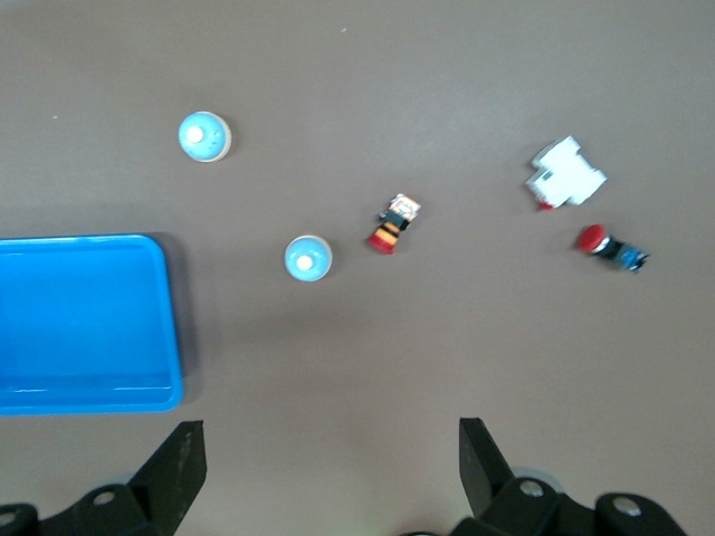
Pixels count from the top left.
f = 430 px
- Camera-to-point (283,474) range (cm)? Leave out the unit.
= 68.4
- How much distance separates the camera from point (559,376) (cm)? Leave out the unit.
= 62.7
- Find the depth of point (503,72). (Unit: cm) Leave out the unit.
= 54.5
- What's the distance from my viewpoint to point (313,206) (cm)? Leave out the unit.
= 59.2
